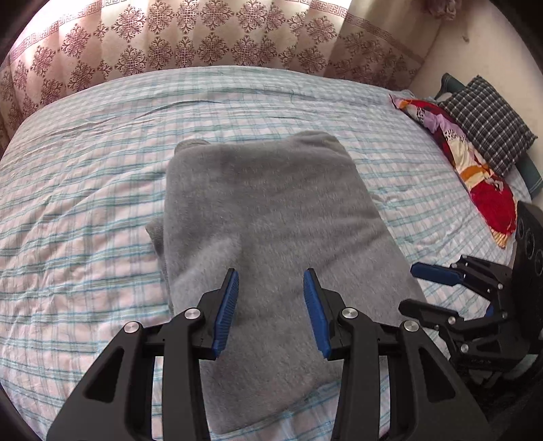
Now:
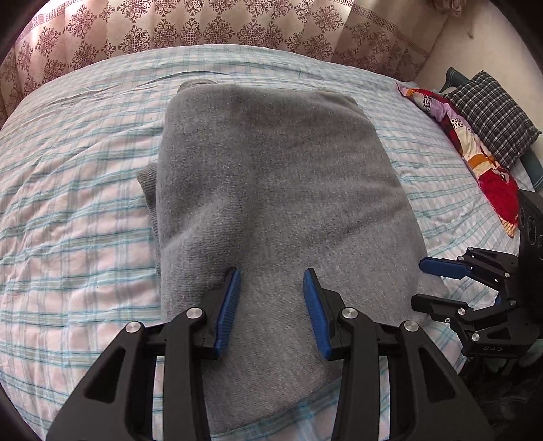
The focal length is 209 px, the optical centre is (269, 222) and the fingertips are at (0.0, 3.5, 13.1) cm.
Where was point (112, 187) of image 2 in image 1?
[123, 233]
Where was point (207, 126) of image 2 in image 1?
[202, 183]
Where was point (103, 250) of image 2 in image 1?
[122, 290]
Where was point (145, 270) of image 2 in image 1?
[159, 307]
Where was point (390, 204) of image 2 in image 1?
[366, 236]
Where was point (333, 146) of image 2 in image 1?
[313, 188]
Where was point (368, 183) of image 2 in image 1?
[345, 219]
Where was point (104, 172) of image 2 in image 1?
[113, 218]
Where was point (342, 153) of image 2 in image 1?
[322, 193]
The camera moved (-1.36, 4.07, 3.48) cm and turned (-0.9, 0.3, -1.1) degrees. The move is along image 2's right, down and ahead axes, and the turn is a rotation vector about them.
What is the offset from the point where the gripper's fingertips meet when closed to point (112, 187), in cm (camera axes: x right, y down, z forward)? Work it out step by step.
Match in image 1: (123, 233)
Lens distortion: too large to triangulate
Estimated depth: about 16.2 cm
Right of the camera: about -15.5 cm
Down from the camera: about -3.5 cm
Offset = (right, down, depth) - fingertips = (-15.5, -3.5, 16.2) - (0.0, 3.5, 13.1) = (-15.5, -7.0, 3.1) cm
Between the fingers? no
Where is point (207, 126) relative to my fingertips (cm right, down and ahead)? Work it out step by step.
Match in image 1: (202, 183)
Lens distortion: too large to triangulate
Estimated depth: about 13.2 cm
Right of the camera: about -4.4 cm
Down from the camera: about -6.8 cm
Offset = (right, down, depth) - fingertips = (-4.4, -6.8, 13.2) - (0.0, 3.5, 13.1) = (-4.4, -10.3, 0.1) cm
Between the fingers? no
